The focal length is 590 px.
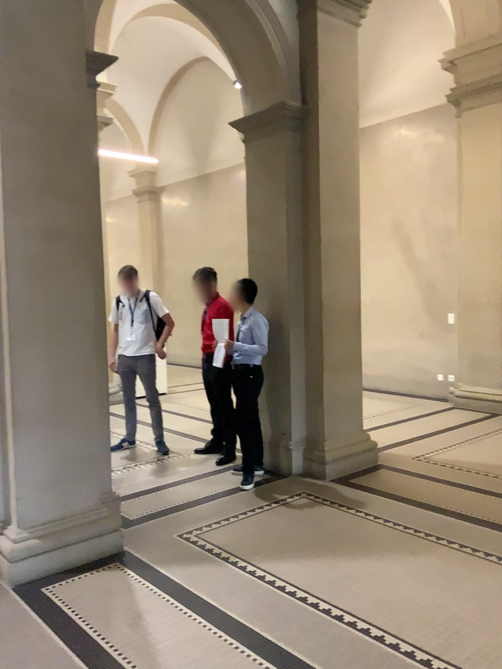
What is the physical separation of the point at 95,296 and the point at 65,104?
1.16 m

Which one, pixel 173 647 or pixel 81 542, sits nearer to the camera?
pixel 173 647

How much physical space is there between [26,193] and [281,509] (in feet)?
8.98

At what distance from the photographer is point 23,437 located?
11.3 feet

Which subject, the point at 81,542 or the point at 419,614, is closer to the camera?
the point at 419,614

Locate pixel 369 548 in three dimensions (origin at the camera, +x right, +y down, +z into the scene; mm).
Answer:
(723, 1298, 3613)

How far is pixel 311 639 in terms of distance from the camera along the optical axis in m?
2.70

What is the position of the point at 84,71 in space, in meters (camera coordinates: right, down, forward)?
(-1.02, -1.61, 3.56)

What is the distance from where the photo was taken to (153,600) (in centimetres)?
306

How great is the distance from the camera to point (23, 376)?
11.2 ft

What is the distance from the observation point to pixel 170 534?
152 inches

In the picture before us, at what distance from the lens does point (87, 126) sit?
3.57 m

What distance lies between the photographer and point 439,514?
4.10 meters

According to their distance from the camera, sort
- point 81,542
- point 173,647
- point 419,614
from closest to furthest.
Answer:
point 173,647, point 419,614, point 81,542

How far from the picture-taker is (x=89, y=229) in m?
3.65

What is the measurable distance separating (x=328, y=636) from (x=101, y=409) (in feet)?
6.18

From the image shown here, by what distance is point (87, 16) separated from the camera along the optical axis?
352 centimetres

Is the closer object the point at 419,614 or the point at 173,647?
the point at 173,647

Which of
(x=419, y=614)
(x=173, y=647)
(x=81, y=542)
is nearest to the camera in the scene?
(x=173, y=647)

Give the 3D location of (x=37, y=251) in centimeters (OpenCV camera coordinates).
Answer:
(-125, -48, 342)

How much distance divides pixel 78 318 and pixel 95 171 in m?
0.93

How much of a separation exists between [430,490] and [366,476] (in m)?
0.60

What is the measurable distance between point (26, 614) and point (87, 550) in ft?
2.02
